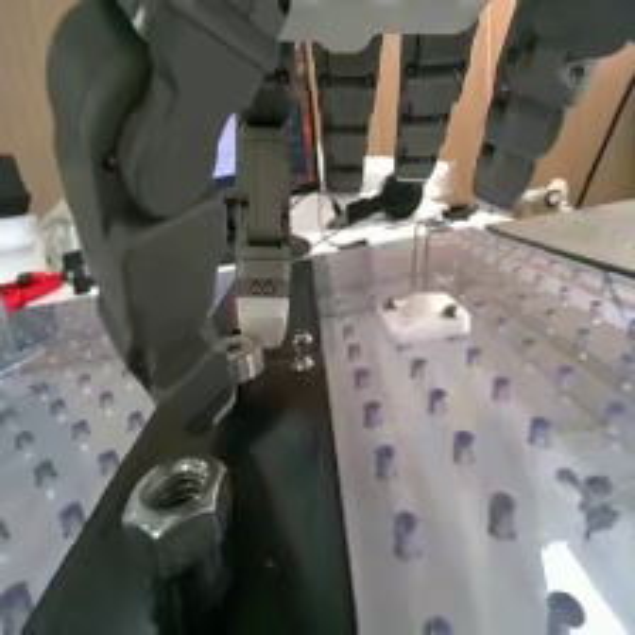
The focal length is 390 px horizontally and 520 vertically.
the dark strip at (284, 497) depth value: 0.10 m
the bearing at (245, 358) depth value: 0.14 m
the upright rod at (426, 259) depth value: 0.32 m
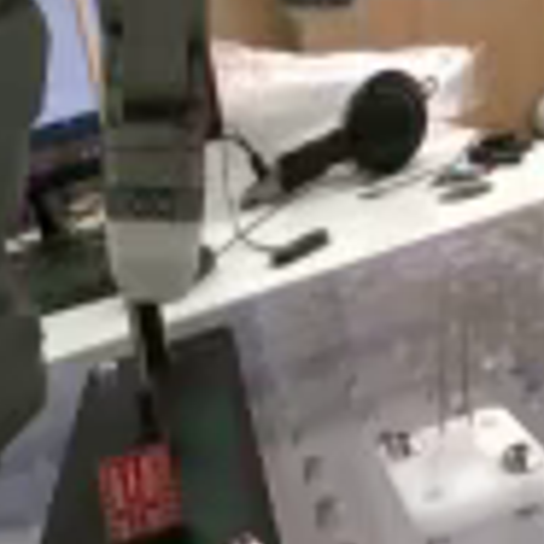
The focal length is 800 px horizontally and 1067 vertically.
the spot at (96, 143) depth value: 1.02 m
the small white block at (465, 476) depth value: 0.21 m
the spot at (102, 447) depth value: 0.29 m
